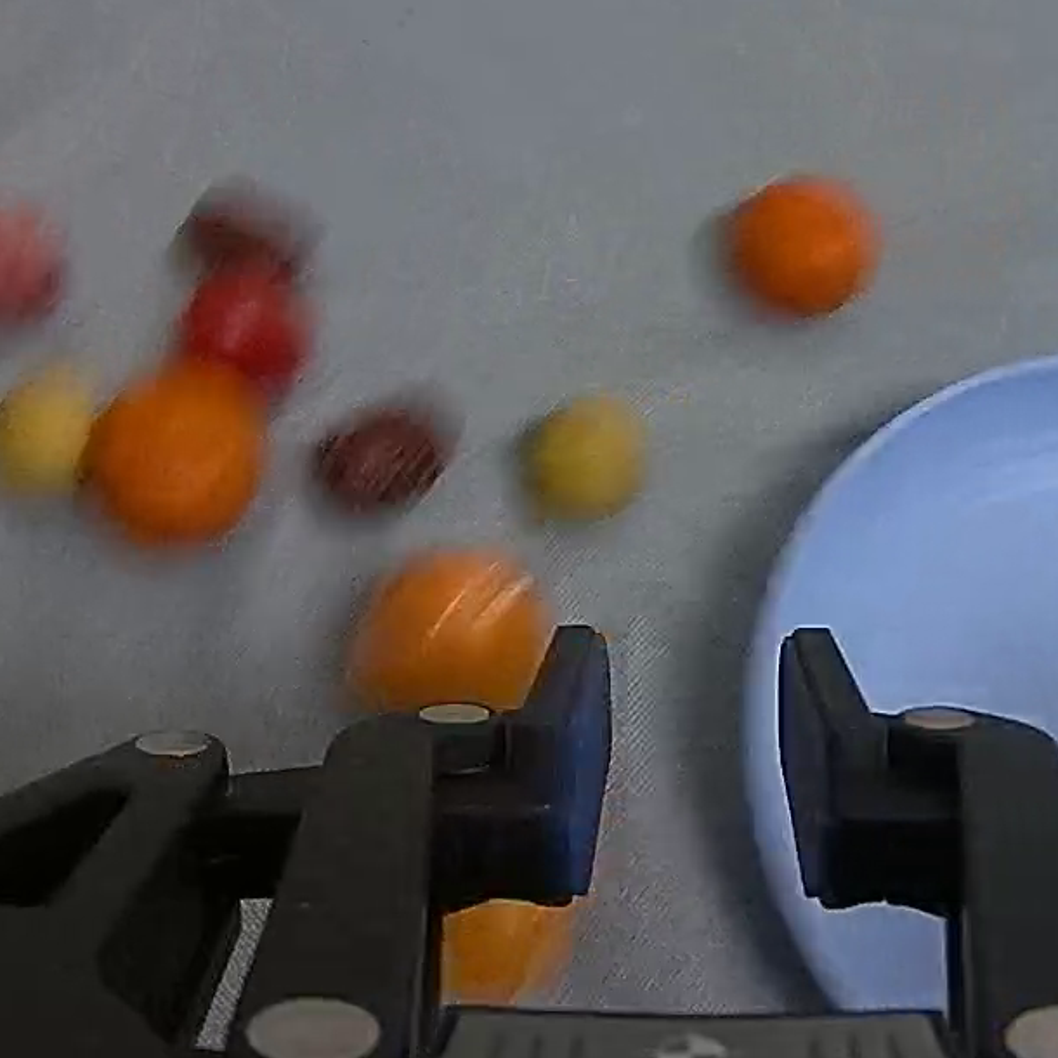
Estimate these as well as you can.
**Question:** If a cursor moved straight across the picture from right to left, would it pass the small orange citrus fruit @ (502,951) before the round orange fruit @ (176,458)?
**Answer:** Yes.

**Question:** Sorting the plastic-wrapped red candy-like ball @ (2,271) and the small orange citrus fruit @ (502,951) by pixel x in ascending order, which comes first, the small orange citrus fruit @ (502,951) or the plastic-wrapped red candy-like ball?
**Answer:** The plastic-wrapped red candy-like ball.

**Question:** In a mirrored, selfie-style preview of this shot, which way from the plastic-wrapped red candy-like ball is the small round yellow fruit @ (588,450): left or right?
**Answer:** Left.

